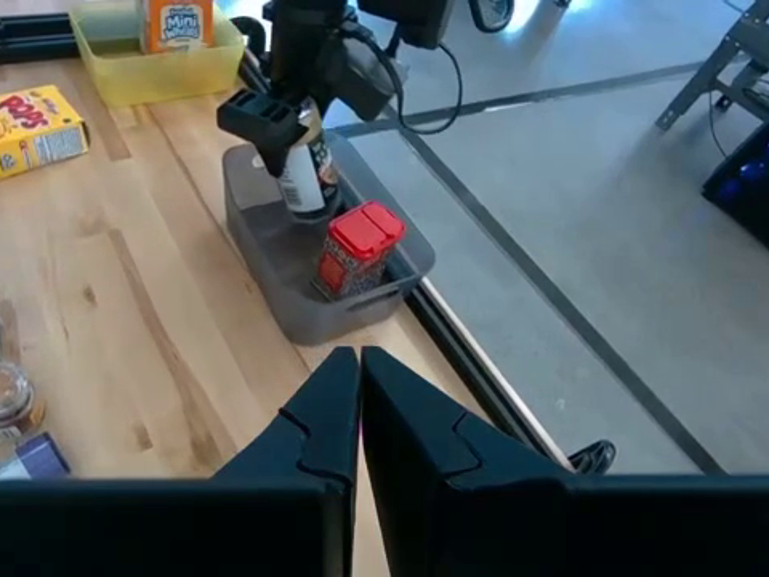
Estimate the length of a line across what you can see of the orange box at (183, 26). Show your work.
True size ~ 7.9 cm
Edges: (143, 26), (212, 26)
Apparent size = 212 - 143 = 69 px
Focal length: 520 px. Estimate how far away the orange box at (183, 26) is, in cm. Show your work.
Depth = focal length * true size / apparent size = 520 * 7.9 / 69 = 59.5 cm
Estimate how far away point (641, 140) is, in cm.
255.3
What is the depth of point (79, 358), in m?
0.429
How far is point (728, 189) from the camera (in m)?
2.265
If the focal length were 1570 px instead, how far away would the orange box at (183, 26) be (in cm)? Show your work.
Depth = focal length * true size / apparent size = 1570 * 7.9 / 69 = 179.8 cm
